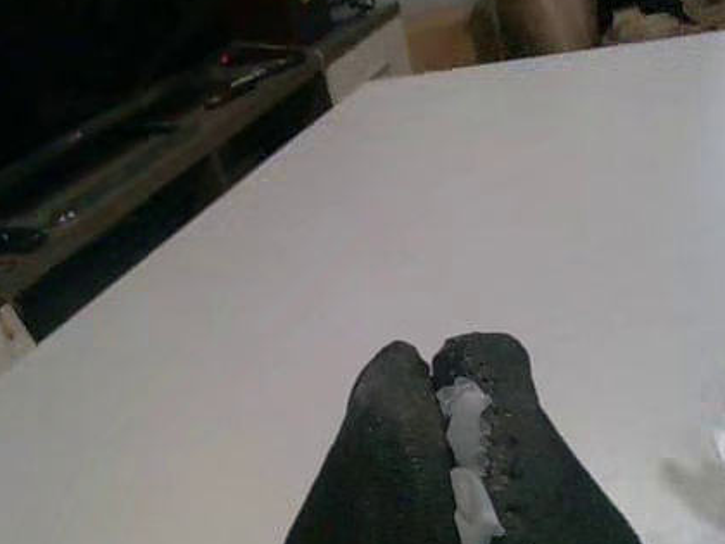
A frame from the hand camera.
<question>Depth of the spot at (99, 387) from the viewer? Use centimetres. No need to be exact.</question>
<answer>The camera is 44 centimetres from the spot at (99, 387).</answer>
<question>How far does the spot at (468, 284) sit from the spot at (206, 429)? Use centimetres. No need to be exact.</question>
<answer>Estimated: 17 centimetres.</answer>
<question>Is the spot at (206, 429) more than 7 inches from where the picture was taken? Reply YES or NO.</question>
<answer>YES.</answer>
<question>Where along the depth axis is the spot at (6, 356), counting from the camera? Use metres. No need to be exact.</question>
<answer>0.91 metres.</answer>
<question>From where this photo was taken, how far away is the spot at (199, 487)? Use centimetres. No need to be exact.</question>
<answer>It's roughly 33 centimetres from the lens.</answer>
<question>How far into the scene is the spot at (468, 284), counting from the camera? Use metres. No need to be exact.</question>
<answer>I'd say 0.42 metres.</answer>
